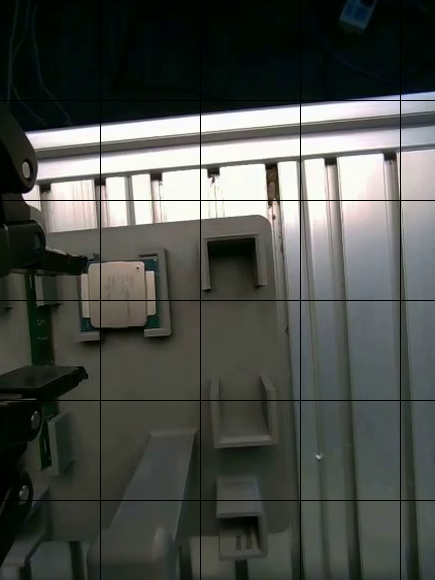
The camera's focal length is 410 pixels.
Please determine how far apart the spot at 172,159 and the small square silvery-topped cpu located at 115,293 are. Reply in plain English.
Around 0.101 m, point to point.

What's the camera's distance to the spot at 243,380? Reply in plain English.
Its depth is about 0.277 m.

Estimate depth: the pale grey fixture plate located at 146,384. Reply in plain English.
0.279 m, roughly.

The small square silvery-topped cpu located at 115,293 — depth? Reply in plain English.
I'd say 0.263 m.

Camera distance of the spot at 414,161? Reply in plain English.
0.280 m or so.

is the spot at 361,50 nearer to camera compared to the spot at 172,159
No.

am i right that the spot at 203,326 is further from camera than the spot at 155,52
No.

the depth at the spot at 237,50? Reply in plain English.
Approximately 1.119 m.

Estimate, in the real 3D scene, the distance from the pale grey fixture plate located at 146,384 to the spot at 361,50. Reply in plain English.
roughly 1.177 m

